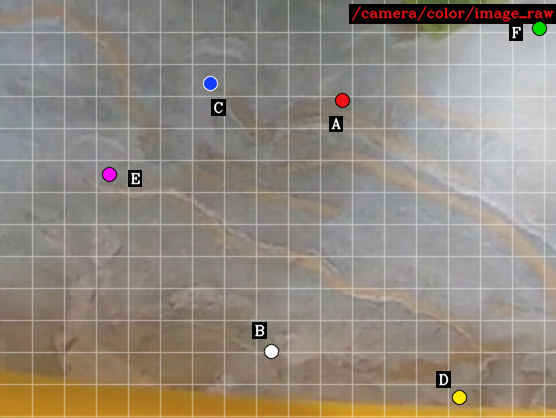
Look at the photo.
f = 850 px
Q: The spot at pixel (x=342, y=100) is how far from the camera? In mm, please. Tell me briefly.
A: Around 124 mm.
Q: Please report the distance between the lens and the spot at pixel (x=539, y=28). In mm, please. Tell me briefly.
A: I'd say 123 mm.
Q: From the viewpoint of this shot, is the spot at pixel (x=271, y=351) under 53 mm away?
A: No.
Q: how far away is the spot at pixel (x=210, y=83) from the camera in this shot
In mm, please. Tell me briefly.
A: I'd say 123 mm.
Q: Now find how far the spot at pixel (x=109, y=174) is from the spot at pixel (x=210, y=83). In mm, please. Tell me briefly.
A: Best guess: 19 mm.
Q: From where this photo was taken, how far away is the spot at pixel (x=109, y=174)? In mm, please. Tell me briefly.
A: Depth: 123 mm.
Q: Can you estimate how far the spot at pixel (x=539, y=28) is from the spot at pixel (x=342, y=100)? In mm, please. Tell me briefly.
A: ~32 mm
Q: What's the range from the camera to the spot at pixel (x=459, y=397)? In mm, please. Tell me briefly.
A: Approximately 127 mm.
